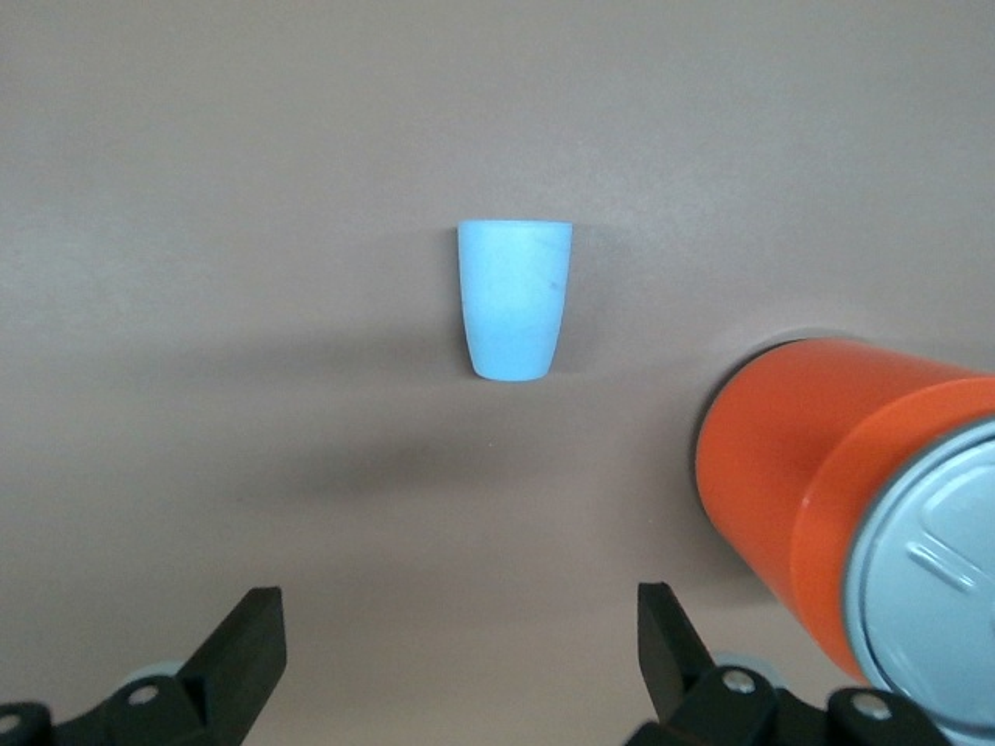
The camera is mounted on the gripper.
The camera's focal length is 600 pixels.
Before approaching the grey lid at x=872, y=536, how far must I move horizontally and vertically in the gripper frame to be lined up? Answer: 177 mm right, then 24 mm down.
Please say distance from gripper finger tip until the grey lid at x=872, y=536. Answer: Around 203 mm.
